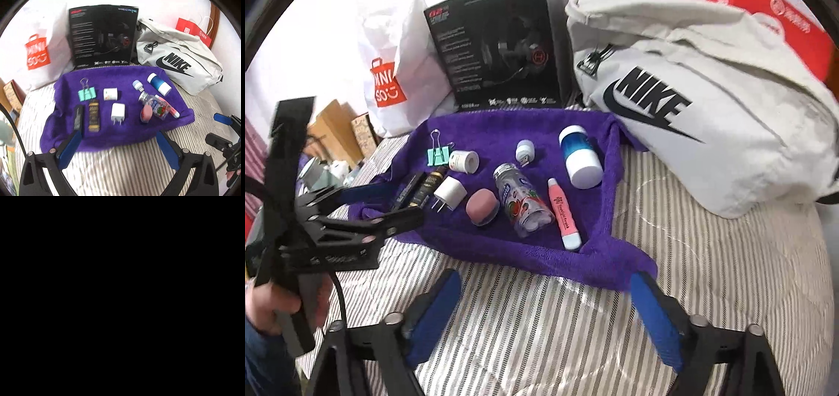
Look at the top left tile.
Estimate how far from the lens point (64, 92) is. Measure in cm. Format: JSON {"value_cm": 21.1}
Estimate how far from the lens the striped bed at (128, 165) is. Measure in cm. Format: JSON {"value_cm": 15.2}
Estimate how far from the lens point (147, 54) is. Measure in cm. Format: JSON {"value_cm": 28.9}
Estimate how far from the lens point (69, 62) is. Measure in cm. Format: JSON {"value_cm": 26.7}
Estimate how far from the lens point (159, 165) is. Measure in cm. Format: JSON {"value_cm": 15.2}
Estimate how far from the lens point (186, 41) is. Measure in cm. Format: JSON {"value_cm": 20.9}
